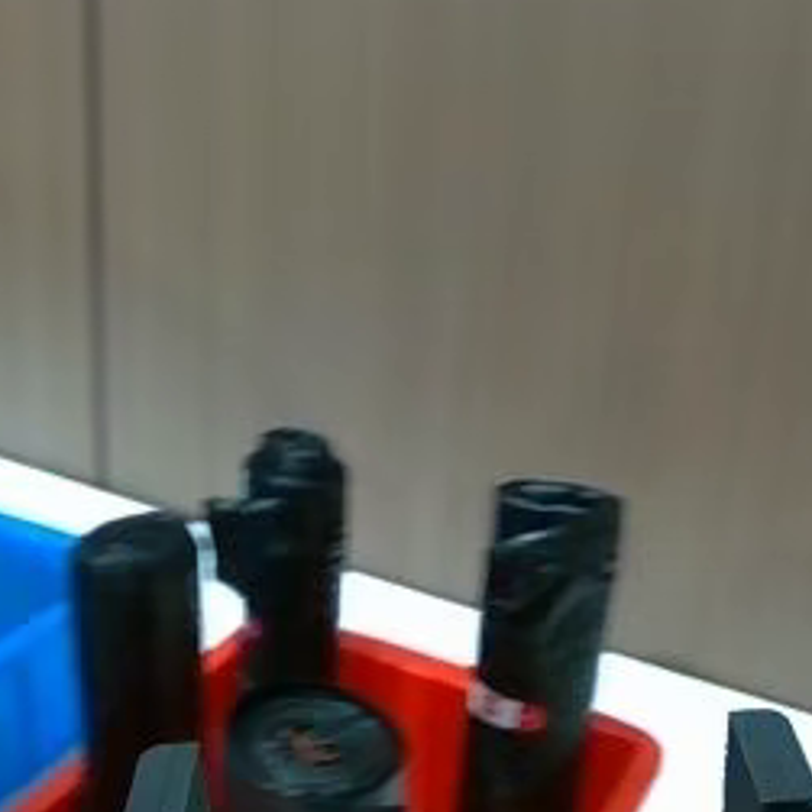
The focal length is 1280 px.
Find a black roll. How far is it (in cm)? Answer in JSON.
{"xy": [554, 528], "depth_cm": 42.5}
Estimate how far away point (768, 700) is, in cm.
62.9
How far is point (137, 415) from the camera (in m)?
0.757
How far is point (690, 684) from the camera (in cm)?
63.7
